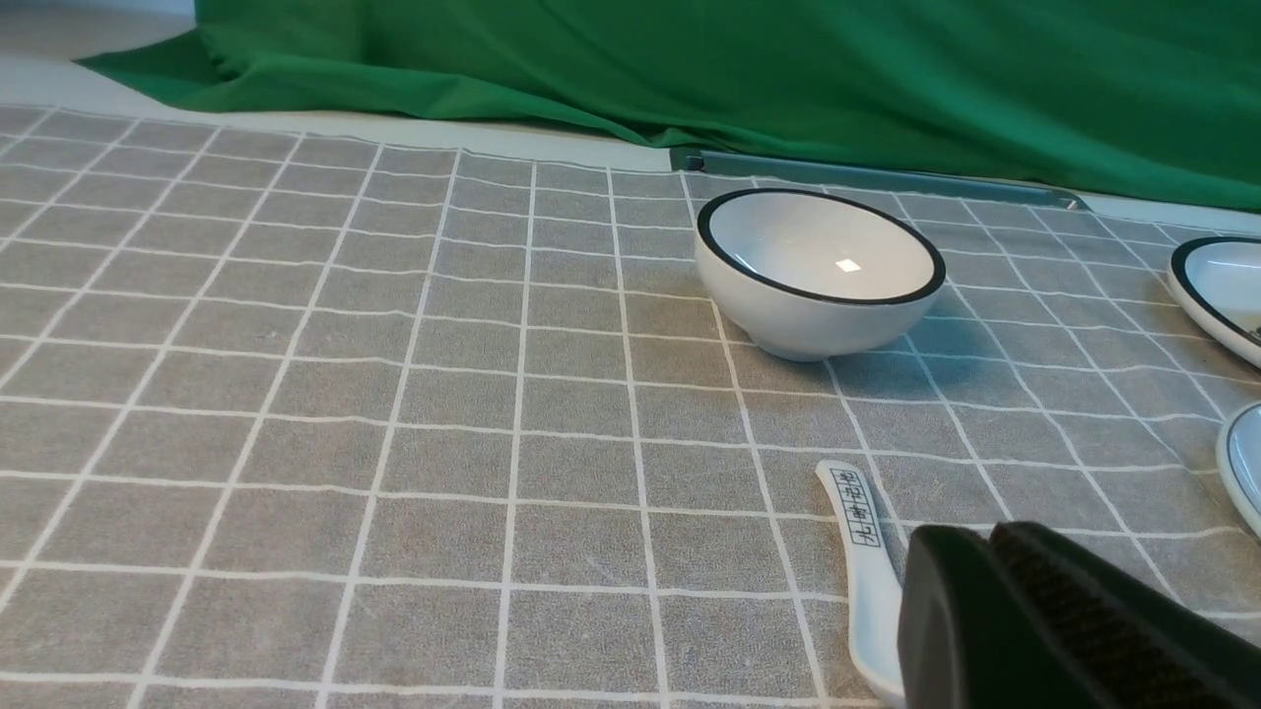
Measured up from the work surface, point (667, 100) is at 2.9 cm.
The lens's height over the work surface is 22.7 cm.
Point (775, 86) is 4.8 cm above the work surface.
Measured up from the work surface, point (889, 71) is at 6.9 cm.
